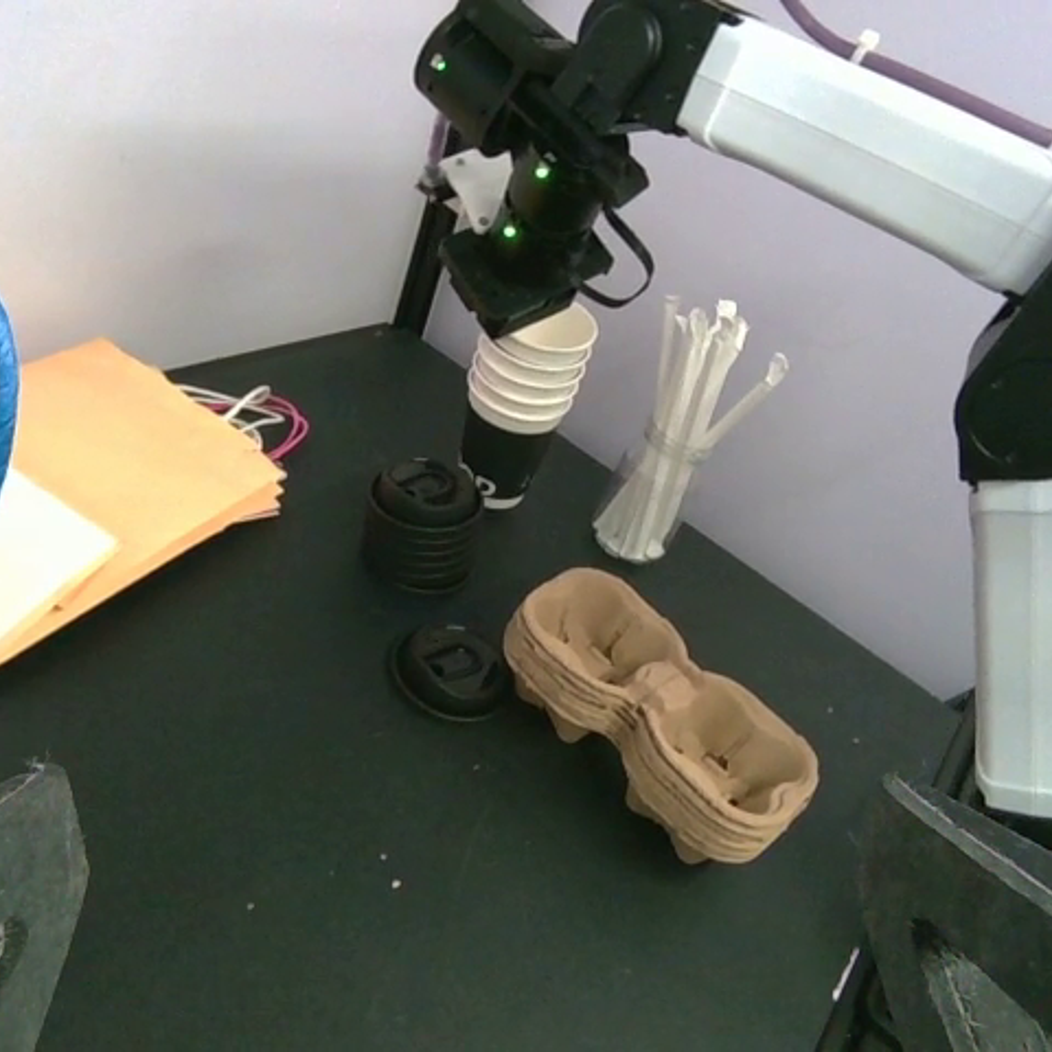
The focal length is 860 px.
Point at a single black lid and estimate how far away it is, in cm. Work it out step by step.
Position in the image: (452, 669)
Edge pixels: (411, 634), (489, 711)
Apparent size = sqrt((489 - 411)**2 + (711 - 634)**2) = 110 px
Real size ~ 7.5 cm
Depth = focal length * real size / apparent size = 860 * 7.5 / 110 = 58.6 cm
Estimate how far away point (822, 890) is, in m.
0.560
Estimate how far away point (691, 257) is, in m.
0.828
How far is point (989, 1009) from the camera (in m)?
0.079
